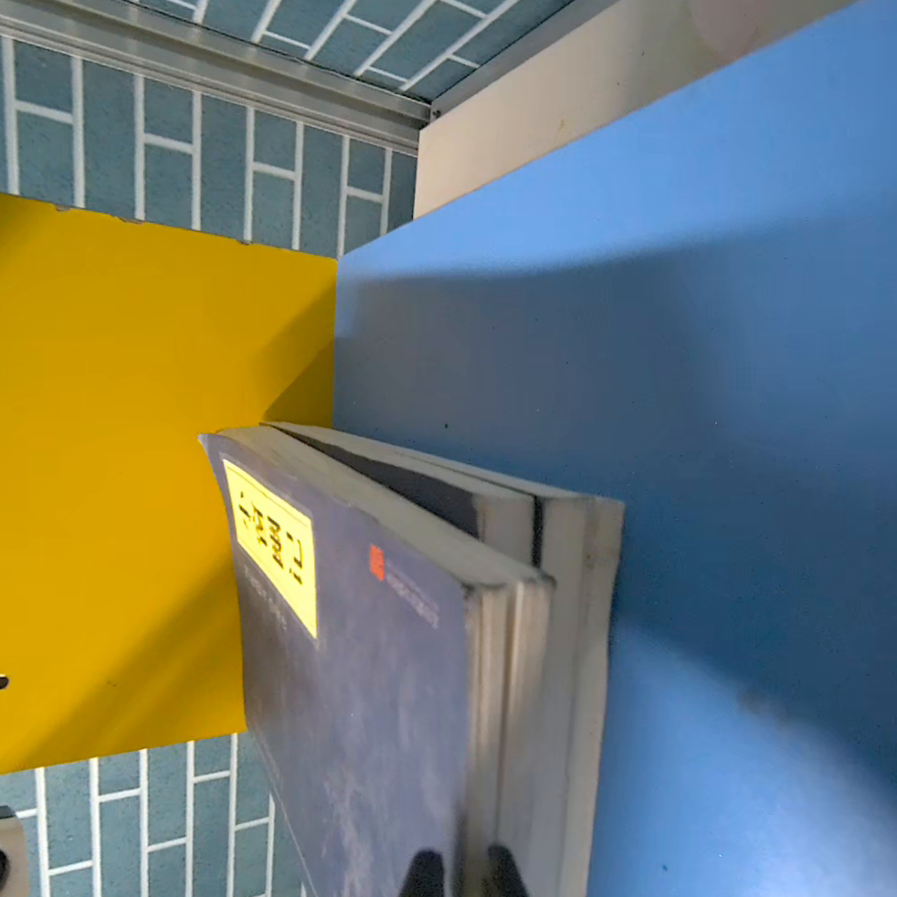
[request] Tell me the horizontal and vertical moves to align the end effector with the blue board at 896,312. A rough figure will do.
[reply] Right 6 cm and up 7 cm
[request] distance left right from fingers to the book at 391,617? A rough figure will do.
[reply] Left 1 cm
[request] How far forward, along the gripper's axis, is the book at 391,617 from the tips of the jaws? A rough figure will do.
[reply] 3 cm
